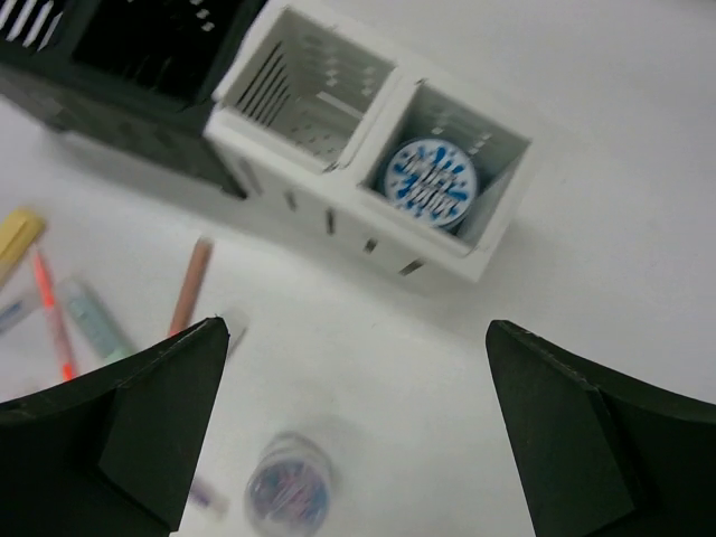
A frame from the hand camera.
How big is the gap between the gripper tips and the orange marker @ column 53, row 313? Reply in plain English.
Around 31.3 cm, I'd say.

My fingers vs the white organiser @ column 317, row 97: how far apart, left to right? Reply in plain English.
Probably 3.1 cm left.

Would the gripper still be short of the white organiser @ column 317, row 97 after advancing 50 cm in the direction it points?
nope

